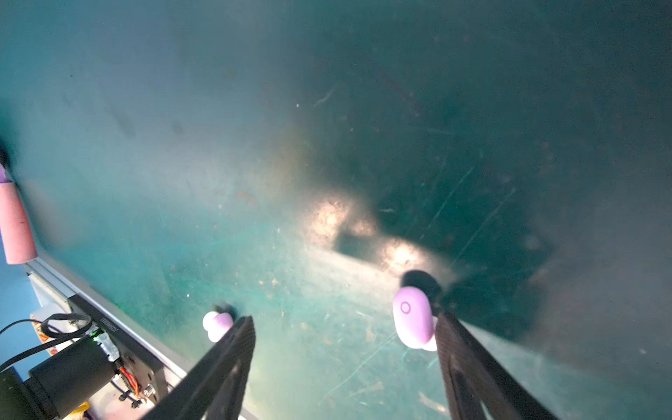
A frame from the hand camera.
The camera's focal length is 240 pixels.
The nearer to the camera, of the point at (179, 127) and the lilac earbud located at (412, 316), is the lilac earbud located at (412, 316).
